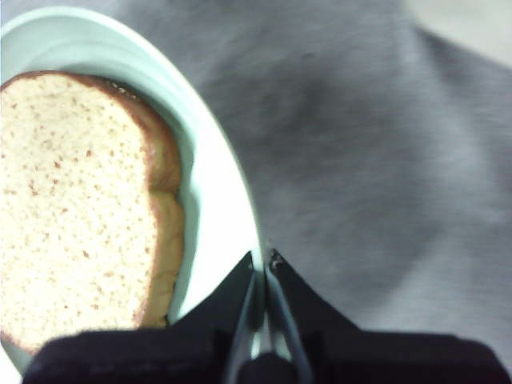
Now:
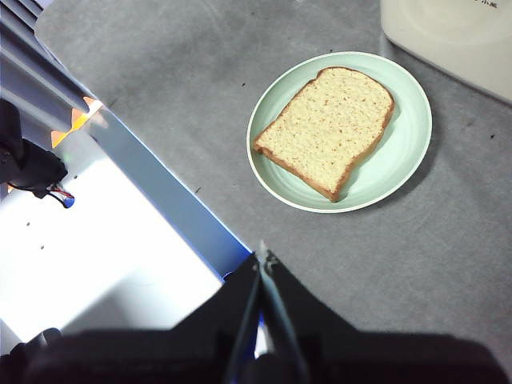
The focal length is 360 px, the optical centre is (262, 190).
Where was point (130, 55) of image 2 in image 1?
hidden
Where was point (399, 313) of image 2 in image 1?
out of view
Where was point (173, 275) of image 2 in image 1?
out of view
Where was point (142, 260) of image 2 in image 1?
out of view
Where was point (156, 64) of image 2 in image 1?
hidden
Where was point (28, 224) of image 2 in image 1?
out of view
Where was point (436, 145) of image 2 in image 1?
out of view
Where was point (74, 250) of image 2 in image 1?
out of view
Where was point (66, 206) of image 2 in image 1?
out of view
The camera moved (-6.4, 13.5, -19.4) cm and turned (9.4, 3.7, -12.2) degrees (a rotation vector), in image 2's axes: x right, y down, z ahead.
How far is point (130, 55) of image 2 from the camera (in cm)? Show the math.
In image 1: hidden, so can't triangulate
Depth ≈ 57.4 cm
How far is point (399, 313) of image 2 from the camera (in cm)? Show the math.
In image 1: out of view, so can't triangulate
Depth ≈ 33.5 cm
